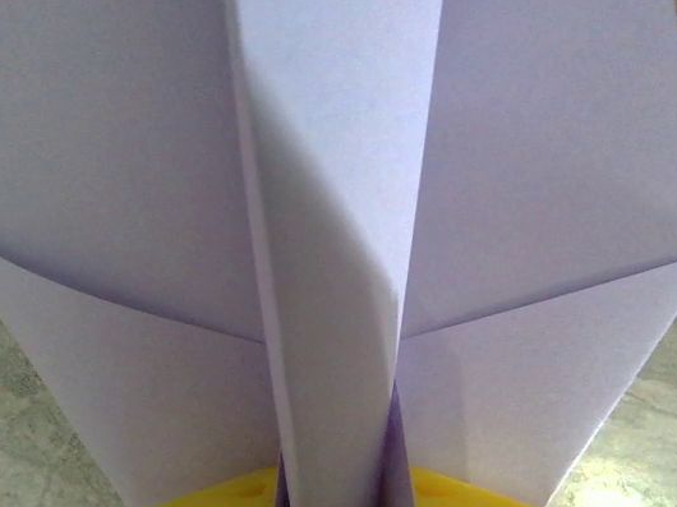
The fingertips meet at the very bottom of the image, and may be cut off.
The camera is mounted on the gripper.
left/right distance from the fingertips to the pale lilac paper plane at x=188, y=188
2.5 cm to the left

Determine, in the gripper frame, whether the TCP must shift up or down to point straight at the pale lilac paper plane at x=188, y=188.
up

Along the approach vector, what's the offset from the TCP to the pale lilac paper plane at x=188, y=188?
1.4 cm

